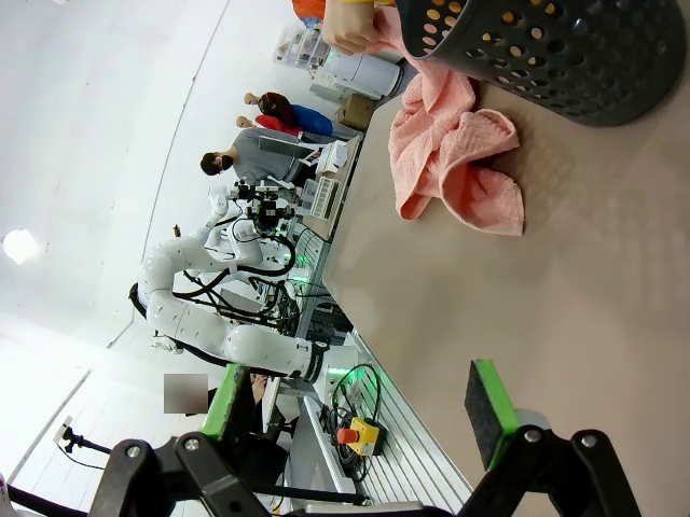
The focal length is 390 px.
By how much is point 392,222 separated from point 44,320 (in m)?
5.223

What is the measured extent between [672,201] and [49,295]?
18.564ft

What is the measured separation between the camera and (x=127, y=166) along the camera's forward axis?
403.6cm

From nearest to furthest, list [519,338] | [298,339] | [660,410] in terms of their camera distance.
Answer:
[660,410] → [519,338] → [298,339]

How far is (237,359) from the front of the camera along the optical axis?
1033 mm

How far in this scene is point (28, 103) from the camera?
3438 mm

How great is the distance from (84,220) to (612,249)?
16.770ft

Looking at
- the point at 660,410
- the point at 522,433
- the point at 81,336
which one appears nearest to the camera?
the point at 522,433

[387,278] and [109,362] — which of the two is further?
[109,362]

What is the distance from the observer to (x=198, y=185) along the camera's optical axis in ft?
14.172

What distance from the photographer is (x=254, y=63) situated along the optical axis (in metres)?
4.122

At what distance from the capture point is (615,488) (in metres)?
0.065

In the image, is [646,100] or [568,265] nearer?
[646,100]

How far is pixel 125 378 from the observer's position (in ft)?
11.958

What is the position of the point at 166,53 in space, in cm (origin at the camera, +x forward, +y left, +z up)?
(382.0, 214.8, 254.4)

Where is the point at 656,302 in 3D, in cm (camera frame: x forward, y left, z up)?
(23.3, -23.9, -2.8)

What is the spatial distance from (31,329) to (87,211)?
1640 millimetres

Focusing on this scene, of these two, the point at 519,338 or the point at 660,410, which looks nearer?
the point at 660,410

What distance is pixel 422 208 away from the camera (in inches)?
26.68

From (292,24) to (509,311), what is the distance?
185.15 inches

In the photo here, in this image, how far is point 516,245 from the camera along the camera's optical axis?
42.2 centimetres

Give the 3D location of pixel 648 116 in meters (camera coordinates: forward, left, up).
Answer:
(0.261, -0.277, 0.137)

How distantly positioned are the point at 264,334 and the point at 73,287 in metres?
4.461
